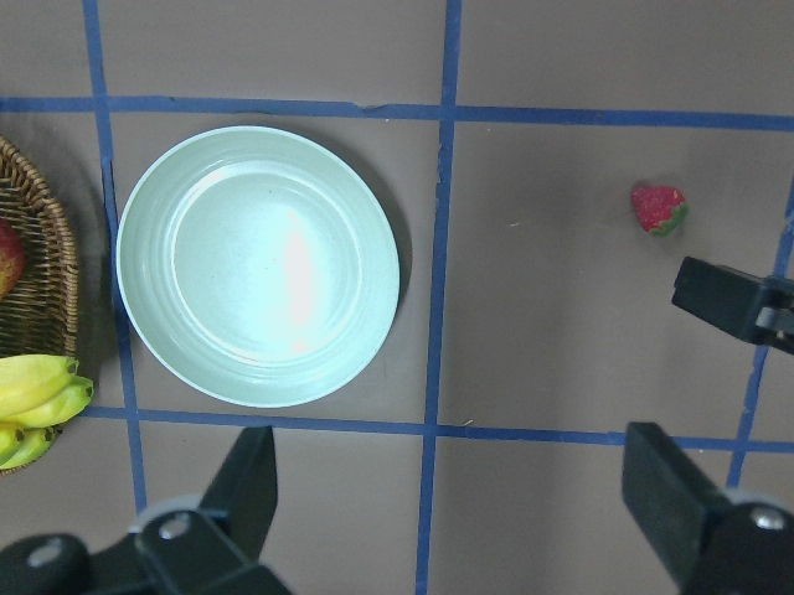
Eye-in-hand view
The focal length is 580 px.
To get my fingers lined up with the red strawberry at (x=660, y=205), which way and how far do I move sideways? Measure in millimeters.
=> right by 145mm
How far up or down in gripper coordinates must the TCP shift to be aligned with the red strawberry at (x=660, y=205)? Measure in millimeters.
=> up by 51mm
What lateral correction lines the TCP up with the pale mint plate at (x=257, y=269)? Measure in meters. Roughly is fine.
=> left by 0.12m
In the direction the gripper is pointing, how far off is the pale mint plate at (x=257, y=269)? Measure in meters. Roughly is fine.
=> 0.26m
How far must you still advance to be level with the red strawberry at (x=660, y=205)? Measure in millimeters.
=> 229mm
